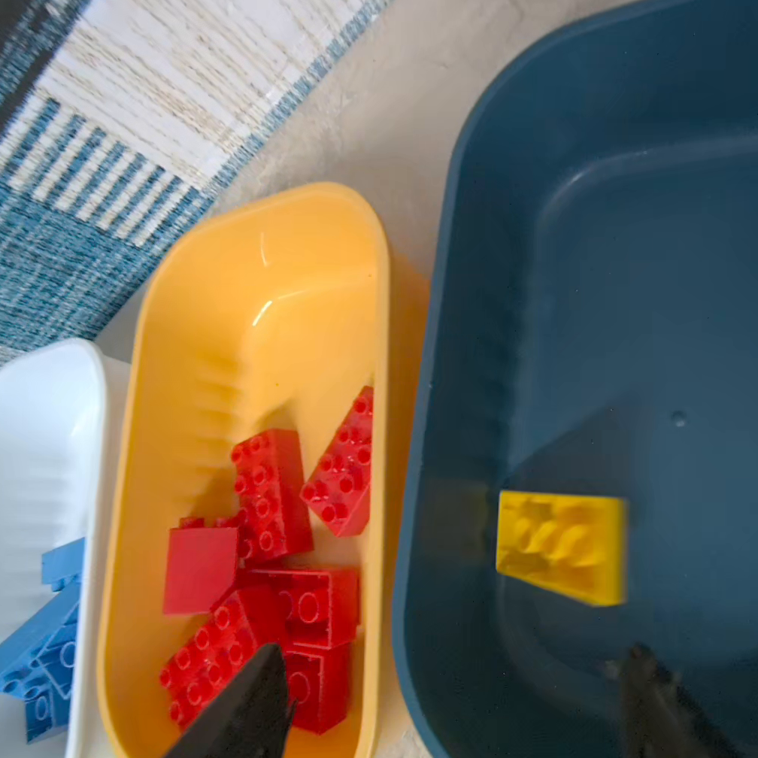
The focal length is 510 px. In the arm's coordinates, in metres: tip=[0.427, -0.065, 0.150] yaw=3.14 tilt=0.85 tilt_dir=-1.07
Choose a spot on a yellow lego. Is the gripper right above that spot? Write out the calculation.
Yellow lego: pixel (559, 533)
Going straight down, the gripper lands at: (602, 604)
Gap right in the image ≈ -0.006 m
Gap up in the image ≈ 0.026 m
Image right, in the arm's axes = (cos(yaw), sin(yaw)) = (cos(3.14), sin(3.14)) = (-1.000, 0.002)
Image up, in the arm's axes = (-sin(yaw), cos(yaw)) = (-0.002, -1.000)
Move = gap right · image right + gap up · image up = -0.006 · (-1.000, 0.002) + 0.026 · (-0.002, -1.000) = (0.006, -0.026) m
Target = tip + move = (0.427, -0.065) + (0.006, -0.026) = (0.433, -0.091) m
Distance to move = √(0.006² + (-0.026)²) = 0.027 m
Lined up (within 0.02 m)? 0.027 ≥ 0.02, so no
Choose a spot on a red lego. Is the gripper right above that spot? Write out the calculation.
Red lego: pixel (273, 520)
Going straight down, the gripper lands at: (602, 604)
Gap right in the image ≈ -0.160 m
Gap up in the image ≈ 0.034 m
Image right, in the arm's axes = (cos(yaw), sin(yaw)) = (cos(3.14), sin(3.14)) = (-1.000, 0.002)
Image up, in the arm's axes = (-sin(yaw), cos(yaw)) = (-0.002, -1.000)
Move = gap right · image right + gap up · image up = -0.160 · (-1.000, 0.002) + 0.034 · (-0.002, -1.000) = (0.160, -0.034) m
Target = tip + move = (0.427, -0.065) + (0.160, -0.034) = (0.587, -0.099) m
Distance to move = √(0.160² + (-0.034)²) = 0.164 m
Lined up (within 0.02 m)? 0.164 ≥ 0.02, so no
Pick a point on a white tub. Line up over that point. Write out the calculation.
White tub: pixel (42, 445)
Going straight down, the gripper lands at: (602, 604)
Gap right in the image ≈ -0.394 m
Gap up in the image ≈ 0.088 m
Image right, in the arm's axes = (cos(yaw), sin(yaw)) = (cos(3.14), sin(3.14)) = (-1.000, 0.002)
Image up, in the arm's axes = (-sin(yaw), cos(yaw)) = (-0.002, -1.000)
Move = gap right · image right + gap up · image up = -0.394 · (-1.000, 0.002) + 0.088 · (-0.002, -1.000) = (0.394, -0.089) m
Target = tip + move = (0.427, -0.065) + (0.394, -0.089) = (0.821, -0.154) m
Distance to move = √(0.394² + (-0.089)²) = 0.404 m
Lined up to begin with (within 0.02 m)? 0.404 ≥ 0.02, so no
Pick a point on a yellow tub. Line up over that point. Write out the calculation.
Yellow tub: pixel (283, 313)
Going straight down, the gripper lands at: (602, 604)
Gap right in the image ≈ -0.177 m
Gap up in the image ≈ 0.150 m
Image right, in the arm's axes = (cos(yaw), sin(yaw)) = (cos(3.14), sin(3.14)) = (-1.000, 0.002)
Image up, in the arm's axes = (-sin(yaw), cos(yaw)) = (-0.002, -1.000)
Move = gap right · image right + gap up · image up = -0.177 · (-1.000, 0.002) + 0.150 · (-0.002, -1.000) = (0.177, -0.150) m
Target = tip + move = (0.427, -0.065) + (0.177, -0.150) = (0.604, -0.215) m
Distance to move = √(0.177² + (-0.150)²) = 0.232 m
Lined up to begin with (within 0.02 m)? 0.232 ≥ 0.02, so no
